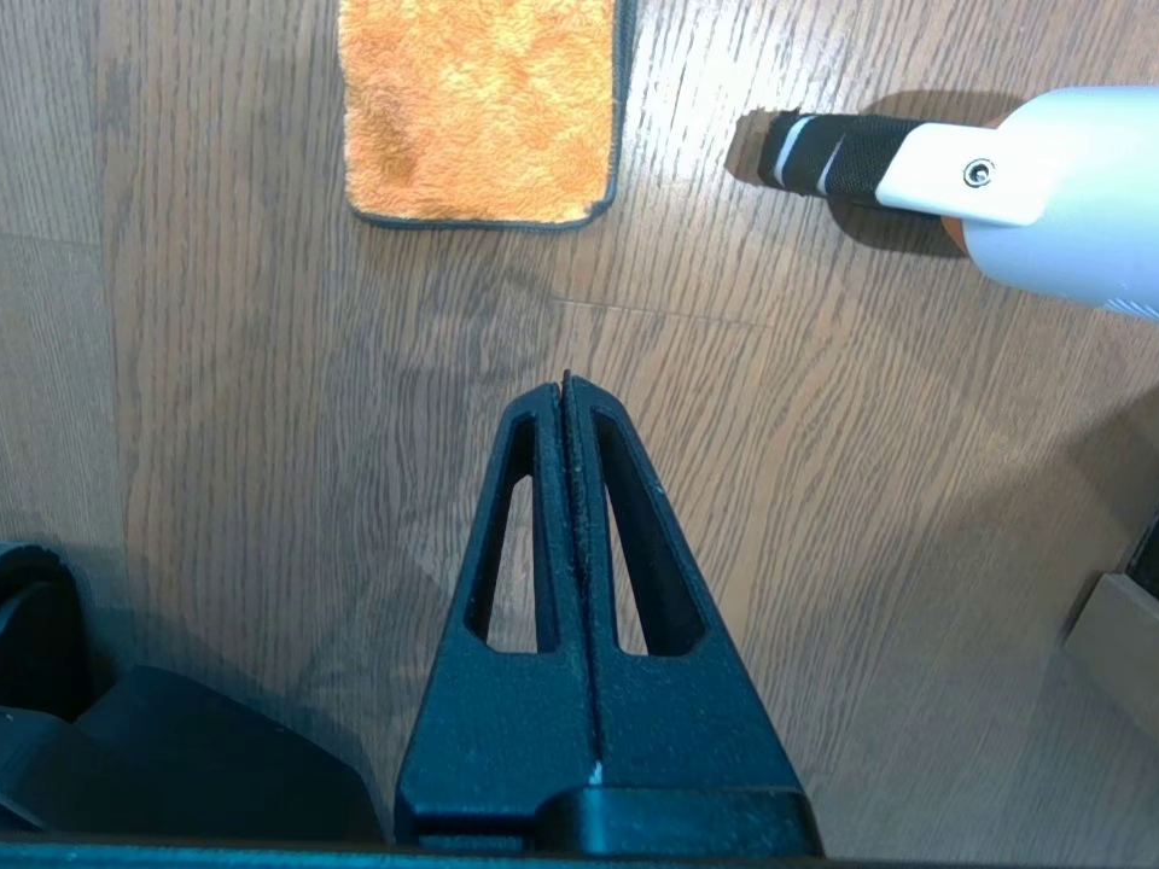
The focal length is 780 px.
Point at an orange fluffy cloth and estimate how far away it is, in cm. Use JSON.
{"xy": [482, 76], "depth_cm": 38.5}
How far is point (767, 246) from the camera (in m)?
0.416
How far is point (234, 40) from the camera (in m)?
0.391
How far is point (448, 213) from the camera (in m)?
0.410
